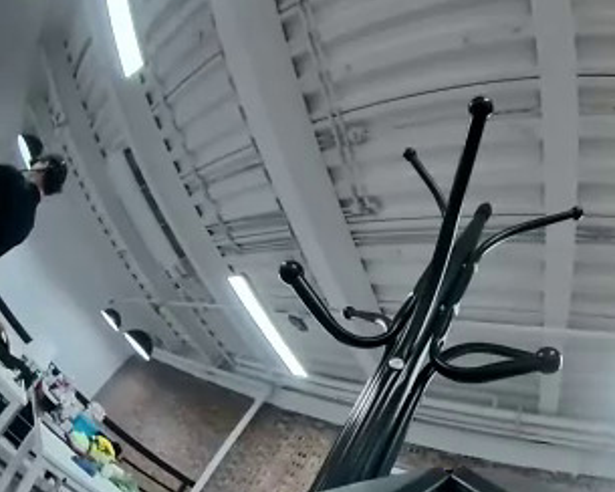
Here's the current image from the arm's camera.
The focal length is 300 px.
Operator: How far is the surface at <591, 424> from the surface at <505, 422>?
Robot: 77.2 centimetres.
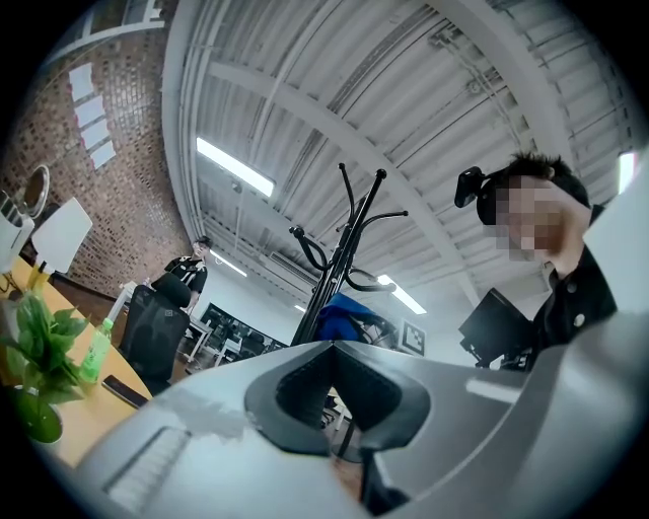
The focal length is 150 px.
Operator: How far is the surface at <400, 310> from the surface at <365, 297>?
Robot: 91.4 centimetres.
